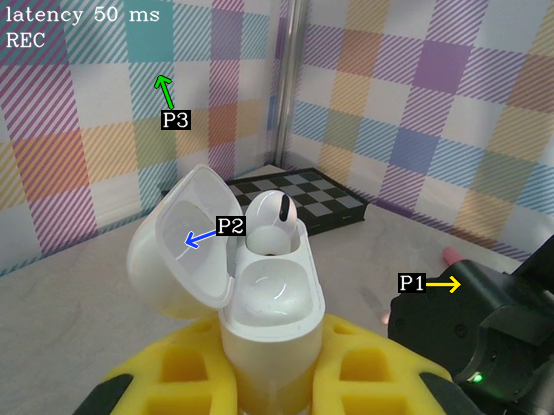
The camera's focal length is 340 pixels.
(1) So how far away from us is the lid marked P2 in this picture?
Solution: About 70 mm.
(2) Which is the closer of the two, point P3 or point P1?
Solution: Point P1.
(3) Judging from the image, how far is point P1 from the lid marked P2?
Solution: About 163 mm.
